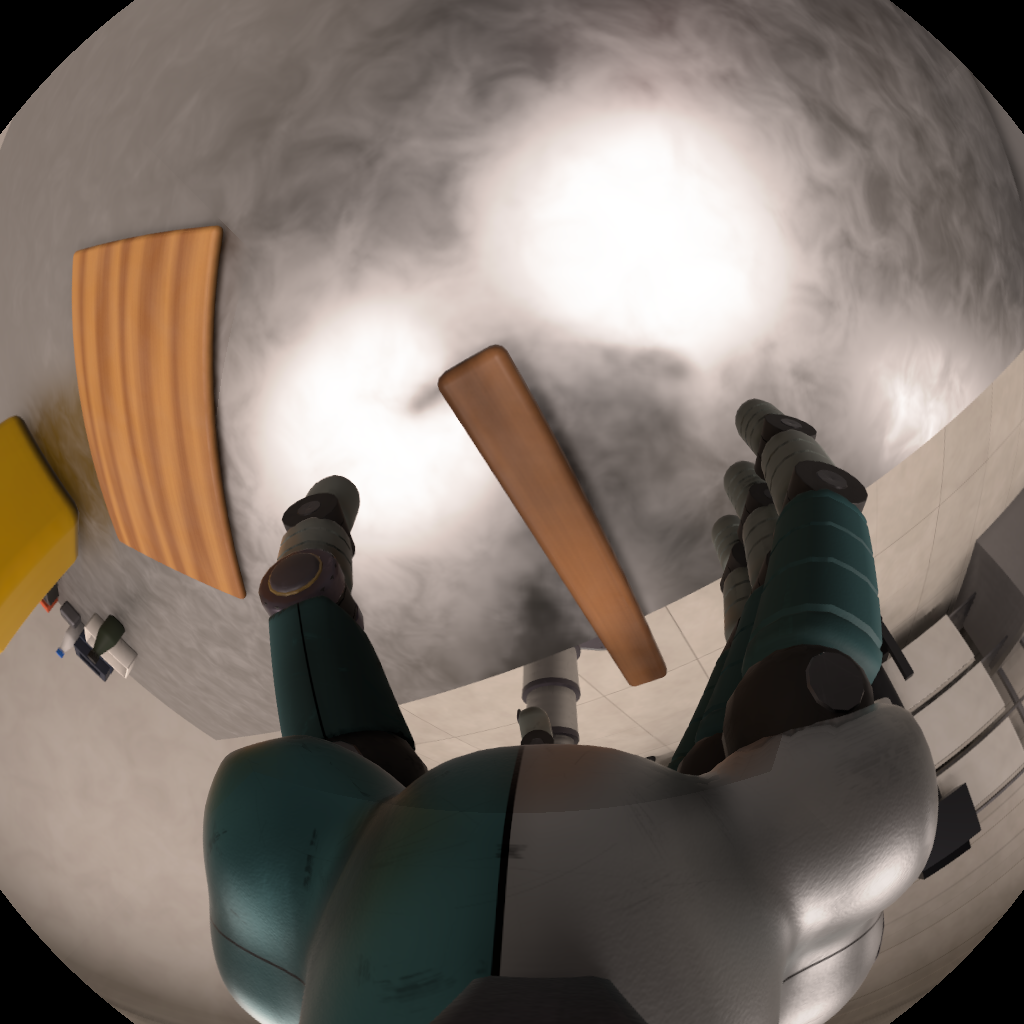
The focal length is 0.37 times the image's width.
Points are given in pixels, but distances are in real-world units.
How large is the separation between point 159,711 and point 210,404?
10.772 ft

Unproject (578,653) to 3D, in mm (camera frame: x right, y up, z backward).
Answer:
(184, -391, -999)

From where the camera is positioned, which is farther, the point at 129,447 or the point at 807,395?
the point at 129,447

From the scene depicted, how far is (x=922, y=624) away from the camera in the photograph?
1841mm

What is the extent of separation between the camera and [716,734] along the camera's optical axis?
7.6cm

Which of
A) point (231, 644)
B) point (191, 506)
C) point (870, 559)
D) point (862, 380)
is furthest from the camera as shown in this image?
point (231, 644)

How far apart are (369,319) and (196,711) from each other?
1.178m

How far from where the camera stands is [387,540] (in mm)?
327

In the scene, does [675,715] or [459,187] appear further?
[675,715]

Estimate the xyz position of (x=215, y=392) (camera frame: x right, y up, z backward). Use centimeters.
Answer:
(-25.5, 10.3, -24.9)

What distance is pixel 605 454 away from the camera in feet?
0.899

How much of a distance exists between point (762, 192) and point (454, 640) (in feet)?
1.615

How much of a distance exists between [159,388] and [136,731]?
3.234 meters

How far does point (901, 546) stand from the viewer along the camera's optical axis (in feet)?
4.549

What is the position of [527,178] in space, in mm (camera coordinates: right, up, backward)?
(9, 202, -171)

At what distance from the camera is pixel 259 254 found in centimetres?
19.0

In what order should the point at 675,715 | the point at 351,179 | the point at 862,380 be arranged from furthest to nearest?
the point at 675,715 > the point at 862,380 > the point at 351,179

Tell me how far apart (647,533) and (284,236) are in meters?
0.368

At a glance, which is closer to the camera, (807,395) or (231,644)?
(807,395)

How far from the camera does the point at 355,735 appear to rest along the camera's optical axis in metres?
0.078

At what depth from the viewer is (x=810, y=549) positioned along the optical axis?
0.227ft

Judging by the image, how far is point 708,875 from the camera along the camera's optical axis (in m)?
0.022

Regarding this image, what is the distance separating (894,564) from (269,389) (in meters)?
2.789
